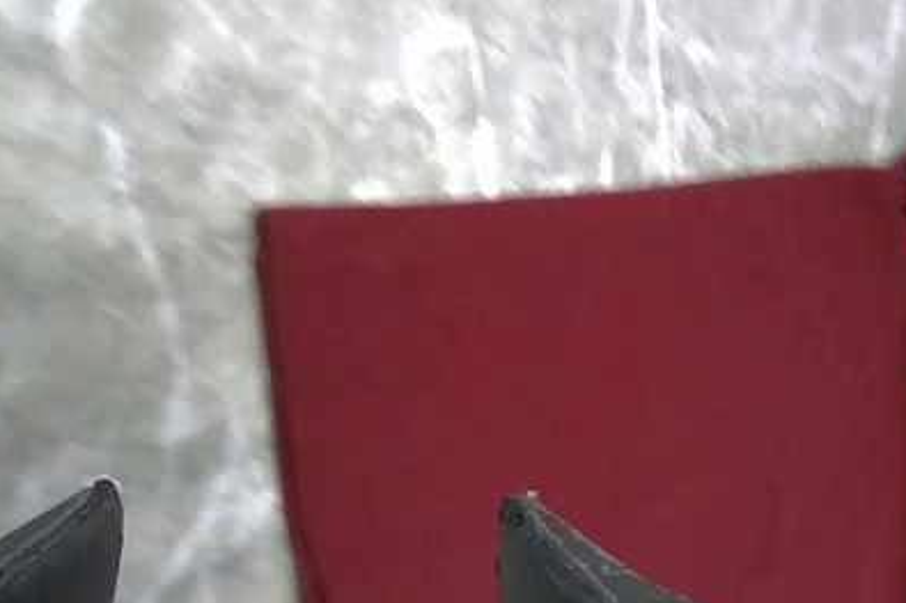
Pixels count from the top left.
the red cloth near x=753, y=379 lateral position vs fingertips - right: 7.4 inches
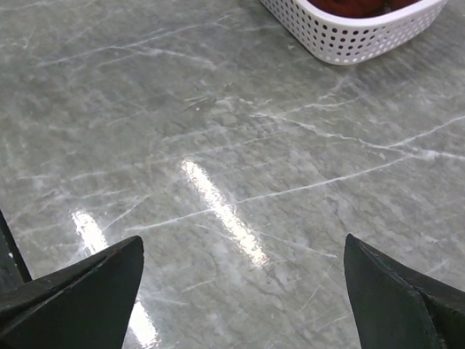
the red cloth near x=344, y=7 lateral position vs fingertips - right: 4.6 inches
